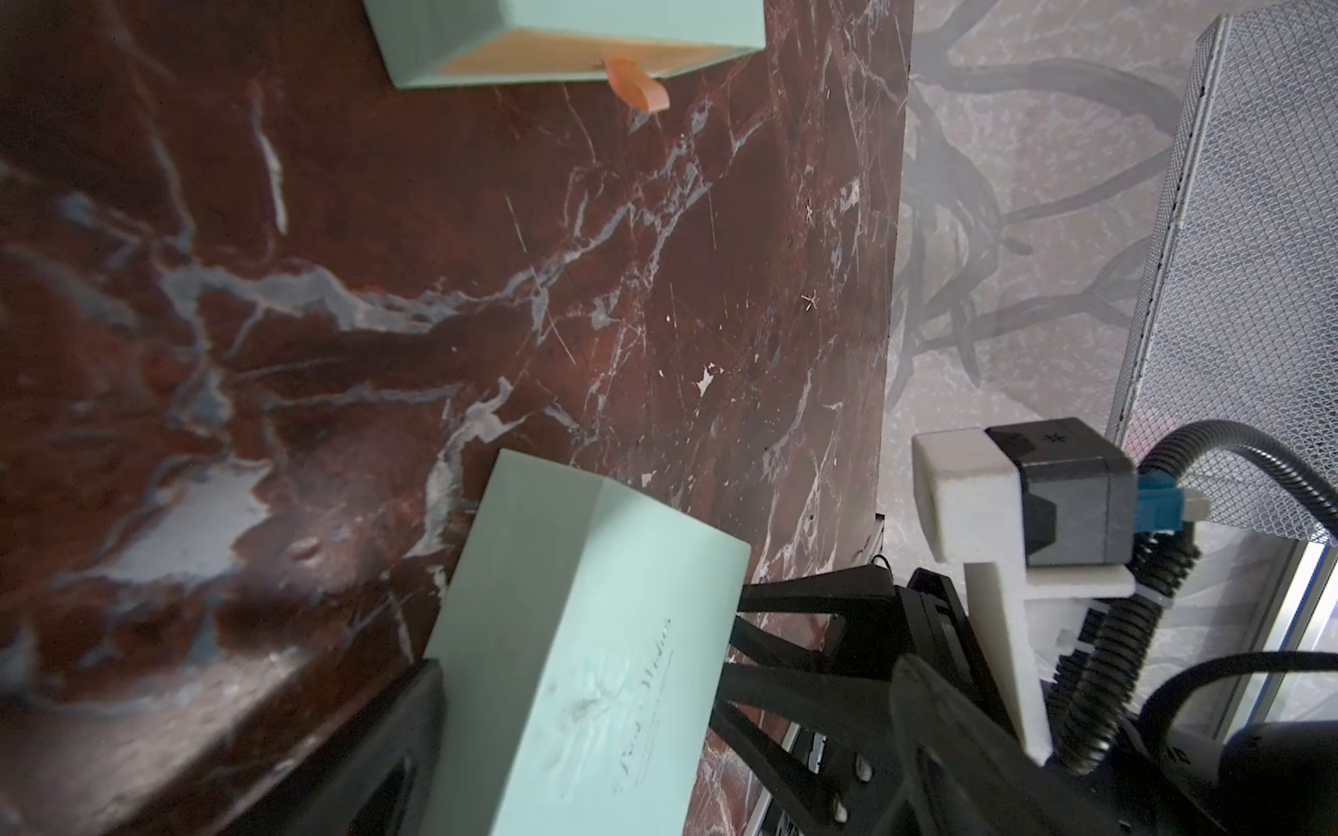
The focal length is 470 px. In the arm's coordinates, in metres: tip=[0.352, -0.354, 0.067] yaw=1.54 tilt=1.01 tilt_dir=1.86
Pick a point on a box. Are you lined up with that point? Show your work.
Box: at (580, 651)
Where the gripper would land if it went straight down: (609, 653)
Gap right in the image ≈ -0.008 m
Gap up in the image ≈ 0.006 m
Image right, in the arm's axes = (cos(yaw), sin(yaw)) = (cos(1.54), sin(1.54)) = (0.031, 1.000)
Image up, in the arm's axes = (-sin(yaw), cos(yaw)) = (-1.000, 0.031)
Move = gap right × image right + gap up × image up = -0.008 × (0.031, 1.000) + 0.006 × (-1.000, 0.031) = (-0.006, -0.008) m
New position = tip + move = (0.352, -0.354) + (-0.006, -0.008) = (0.346, -0.362) m
Length of the move = √((-0.006)² + (-0.008)²) = 0.010 m
Lined up (within 0.02 m)? 0.010 < 0.02, so yes
